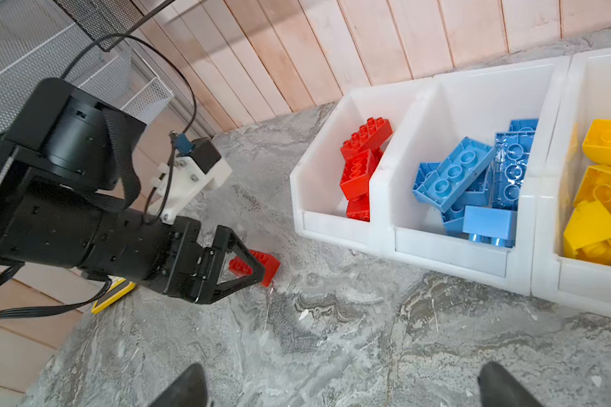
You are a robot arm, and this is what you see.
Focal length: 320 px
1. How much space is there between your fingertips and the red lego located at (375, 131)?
Measured at the fingertips, my distance to the red lego located at (375, 131) is 13.0 inches.
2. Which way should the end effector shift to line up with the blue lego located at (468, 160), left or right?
From the hand's current position, the blue lego located at (468, 160) is to the right.
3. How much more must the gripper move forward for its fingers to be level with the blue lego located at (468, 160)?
The axial distance from the jaws to the blue lego located at (468, 160) is 7.7 inches.
